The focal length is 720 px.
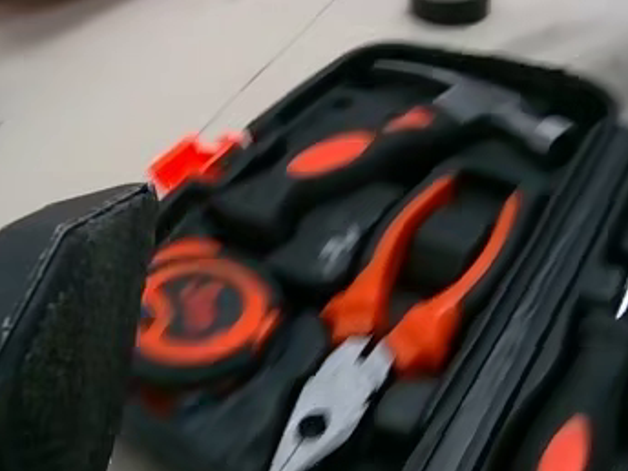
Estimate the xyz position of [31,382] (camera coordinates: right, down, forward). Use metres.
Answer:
(-0.024, 0.013, 0.064)

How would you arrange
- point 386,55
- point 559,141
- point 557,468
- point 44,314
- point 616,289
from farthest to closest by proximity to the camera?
point 386,55 → point 559,141 → point 616,289 → point 557,468 → point 44,314

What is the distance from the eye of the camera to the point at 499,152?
0.304 metres

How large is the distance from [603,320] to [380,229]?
85 mm

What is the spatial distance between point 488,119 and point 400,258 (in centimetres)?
9.3

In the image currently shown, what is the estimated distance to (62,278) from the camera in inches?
2.77

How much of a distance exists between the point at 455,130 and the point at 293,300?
0.111 metres

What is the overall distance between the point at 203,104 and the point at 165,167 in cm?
10.5

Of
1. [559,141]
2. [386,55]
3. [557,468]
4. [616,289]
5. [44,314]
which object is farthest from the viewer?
[386,55]

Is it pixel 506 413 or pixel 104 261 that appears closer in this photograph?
pixel 104 261

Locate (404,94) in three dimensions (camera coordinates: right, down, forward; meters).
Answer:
(0.043, -0.067, 0.340)

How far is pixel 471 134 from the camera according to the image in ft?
1.020

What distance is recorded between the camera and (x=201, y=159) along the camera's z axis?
31.7 centimetres

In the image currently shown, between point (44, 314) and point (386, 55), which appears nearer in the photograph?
point (44, 314)

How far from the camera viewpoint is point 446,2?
44.2cm

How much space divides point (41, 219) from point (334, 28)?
1.349 feet

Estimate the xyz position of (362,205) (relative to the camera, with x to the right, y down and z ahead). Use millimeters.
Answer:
(19, -12, 278)

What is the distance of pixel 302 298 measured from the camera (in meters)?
0.252

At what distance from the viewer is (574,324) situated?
0.729 feet

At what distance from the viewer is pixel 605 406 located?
199mm

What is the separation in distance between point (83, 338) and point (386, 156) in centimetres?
22.9

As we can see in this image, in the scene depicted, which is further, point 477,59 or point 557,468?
point 477,59

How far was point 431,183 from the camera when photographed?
11.03 inches
